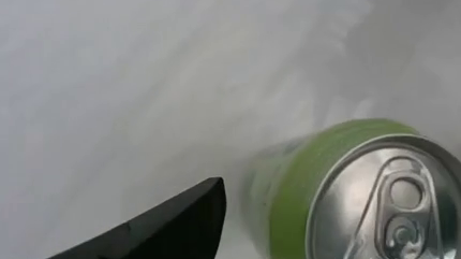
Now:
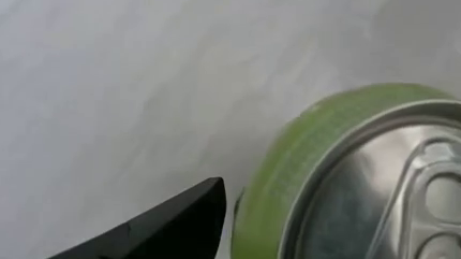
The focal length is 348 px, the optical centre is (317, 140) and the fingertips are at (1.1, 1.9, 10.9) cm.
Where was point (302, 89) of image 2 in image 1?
[285, 109]
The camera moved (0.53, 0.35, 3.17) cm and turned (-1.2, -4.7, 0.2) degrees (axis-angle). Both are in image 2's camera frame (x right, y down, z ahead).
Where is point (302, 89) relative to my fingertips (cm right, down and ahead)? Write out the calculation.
In image 1: (285, 109)
Lens distortion: small
With the camera's turn undone = (285, 109) rotated by (1.2, 4.7, -0.2) degrees = (313, 102)
Disparity in y = 102 - 89 = 13 px
Pixels from centre = 102 - 140 = -38 px
Depth = (focal length * move down - pixels from centre * move ahead) / disparity = (348 * 0.35 - (-38) * 3.17) / 13 = (121.8 - (-120.46)) / 13 = 242.26 / 13 = 18.6 cm
Right of the camera = (x - centre x) * depth / focal length = (302 - 317) * 18.6 / 348 = -0.8 cm
Down from the camera = (y - centre y) * depth / focal length = (89 - 140) * 18.6 / 348 = -2.7 cm
Offset = (right, down, depth) - fingertips = (-0.8, -2.7, 18.6) - (1.1, 1.9, 10.9) = (-1.9, -4.6, 7.7) cm
Would closing now pinch that exact spot? no
